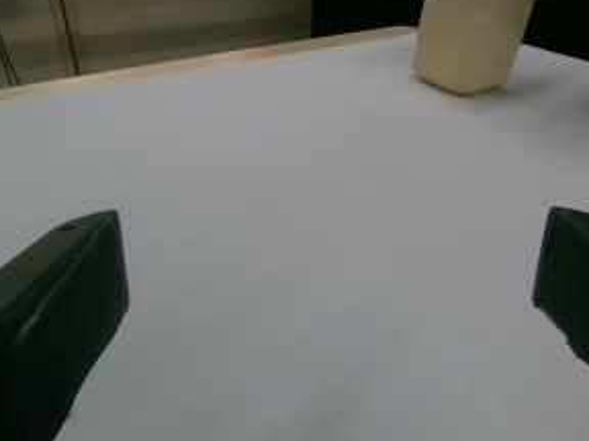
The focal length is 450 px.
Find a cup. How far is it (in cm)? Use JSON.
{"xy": [477, 7], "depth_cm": 39.5}
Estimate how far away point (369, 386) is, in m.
0.175
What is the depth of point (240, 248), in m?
0.239
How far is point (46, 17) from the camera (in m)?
1.293
